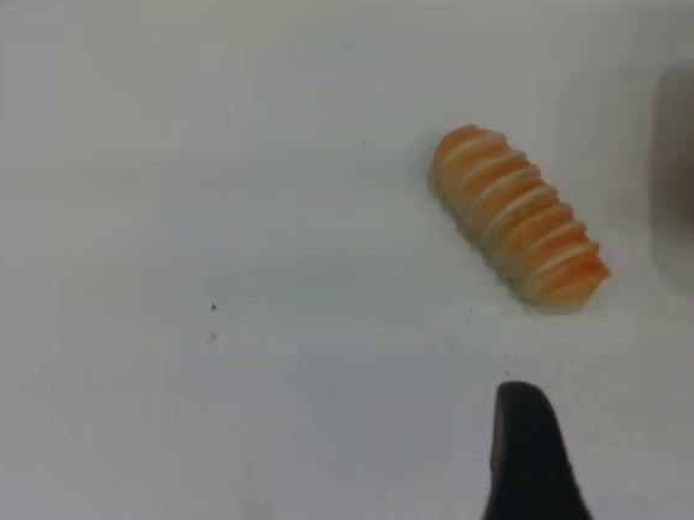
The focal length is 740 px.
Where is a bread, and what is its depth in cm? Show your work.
Location: (511, 214)
Endpoints: (445, 136), (585, 302)
Span in pixels = sqrt((585 - 445)^2 + (302 - 136)^2) = 217 px
Actual span: about 14.6 cm
Depth = focal length * actual span / span in pixels = 740 * 14.6 / 217 = 49.8 cm
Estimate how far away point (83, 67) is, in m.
0.564
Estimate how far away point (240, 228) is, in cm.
51.0
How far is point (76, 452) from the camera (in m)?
0.441
